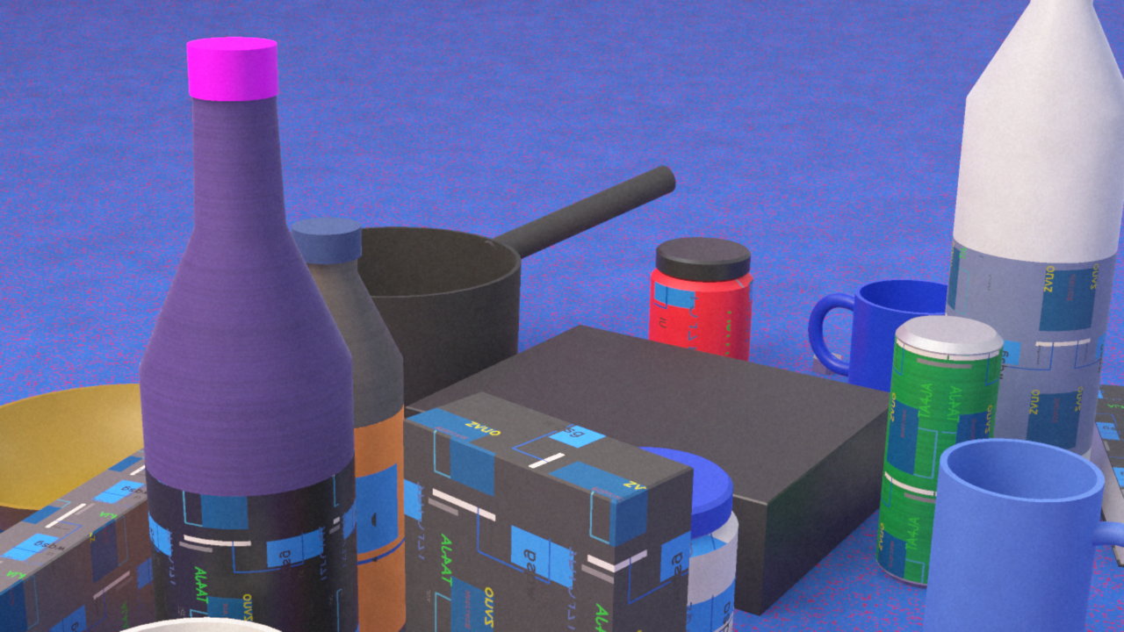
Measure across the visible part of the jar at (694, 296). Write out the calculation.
Actual size ≈ 6.9 cm
Endpoints: (649, 294), (752, 300)
Size in the image = √((752 − 649)² + (300 − 294)²) = 103 px
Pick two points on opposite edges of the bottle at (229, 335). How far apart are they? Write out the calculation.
Actual size ≈ 6.6 cm
Endpoints: (150, 338), (339, 333)
Size in the image = √((339 − 150)² + (338 − 333)²) = 189 px
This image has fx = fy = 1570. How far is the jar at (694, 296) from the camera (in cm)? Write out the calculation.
Depth = focal length × actual size / size in the image = 1570 × 6.9 / 103 = 105.2 cm
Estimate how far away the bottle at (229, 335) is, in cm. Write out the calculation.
Depth = focal length × actual size / size in the image = 1570 × 6.6 / 189 = 54.8 cm
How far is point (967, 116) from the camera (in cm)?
85.0
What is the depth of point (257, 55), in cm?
52.3
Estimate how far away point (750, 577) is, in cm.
77.2
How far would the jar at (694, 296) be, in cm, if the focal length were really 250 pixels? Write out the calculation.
Depth = focal length × actual size / size in the image = 250 × 6.9 / 103 = 16.7 cm
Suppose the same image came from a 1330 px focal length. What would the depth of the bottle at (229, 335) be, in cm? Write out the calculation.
Depth = focal length × actual size / size in the image = 1330 × 6.6 / 189 = 46.4 cm
